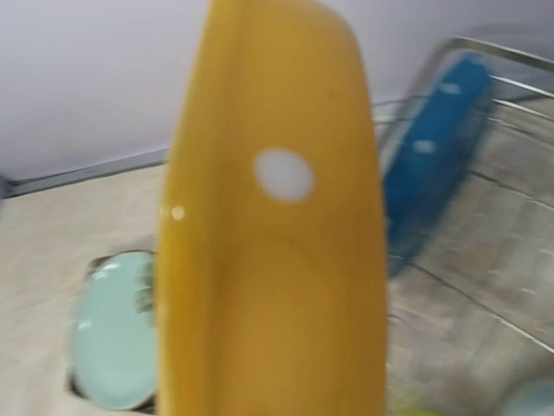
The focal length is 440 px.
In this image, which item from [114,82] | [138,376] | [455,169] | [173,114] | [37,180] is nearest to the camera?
[455,169]

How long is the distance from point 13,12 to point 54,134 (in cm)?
27.6

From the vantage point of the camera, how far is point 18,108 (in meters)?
0.609

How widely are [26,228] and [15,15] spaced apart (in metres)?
0.457

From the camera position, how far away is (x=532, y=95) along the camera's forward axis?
42.3 centimetres

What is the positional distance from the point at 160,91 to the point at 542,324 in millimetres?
496

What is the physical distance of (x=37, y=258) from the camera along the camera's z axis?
27.96 inches

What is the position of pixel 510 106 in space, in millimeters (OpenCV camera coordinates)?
(253, -109, 431)

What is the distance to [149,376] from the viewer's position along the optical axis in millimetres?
478

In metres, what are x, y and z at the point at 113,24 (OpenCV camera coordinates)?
(-0.172, -0.198, 0.442)

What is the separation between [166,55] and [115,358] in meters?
0.370

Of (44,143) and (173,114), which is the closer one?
(173,114)

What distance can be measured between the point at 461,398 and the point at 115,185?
57.0cm

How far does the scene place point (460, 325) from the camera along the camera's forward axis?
14.66 inches

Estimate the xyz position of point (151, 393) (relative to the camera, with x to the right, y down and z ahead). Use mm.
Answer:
(-133, 203, 452)

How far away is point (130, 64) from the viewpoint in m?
0.501

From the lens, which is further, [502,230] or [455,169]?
[502,230]

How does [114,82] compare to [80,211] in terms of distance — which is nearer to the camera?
[114,82]

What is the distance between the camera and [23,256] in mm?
735

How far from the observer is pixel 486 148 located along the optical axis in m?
0.427

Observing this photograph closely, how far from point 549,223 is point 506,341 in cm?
11.6

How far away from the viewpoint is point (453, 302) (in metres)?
0.384

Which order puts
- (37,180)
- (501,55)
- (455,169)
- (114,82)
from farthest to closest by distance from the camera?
(37,180) → (114,82) → (501,55) → (455,169)
